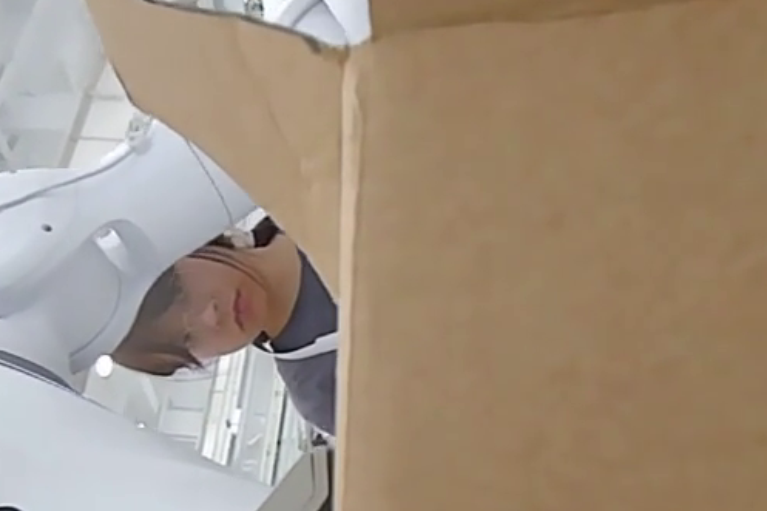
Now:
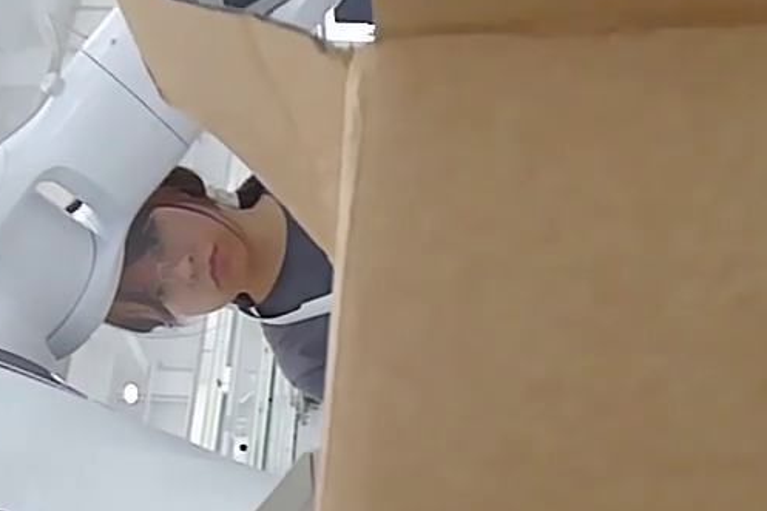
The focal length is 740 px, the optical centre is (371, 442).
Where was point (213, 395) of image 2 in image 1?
[222, 436]
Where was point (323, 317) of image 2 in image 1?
[335, 343]
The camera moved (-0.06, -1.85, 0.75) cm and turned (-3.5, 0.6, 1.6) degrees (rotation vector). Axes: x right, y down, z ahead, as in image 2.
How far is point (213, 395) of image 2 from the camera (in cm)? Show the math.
Same point in image 1: (222, 436)
Lens distortion: small
With the camera's turn undone = (222, 436) rotated by (3.5, -0.6, -1.6) degrees = (213, 395)
Disparity in x = 213 - 213 = 0 px, too small to triangulate
Depth by eye: about 596.4 cm
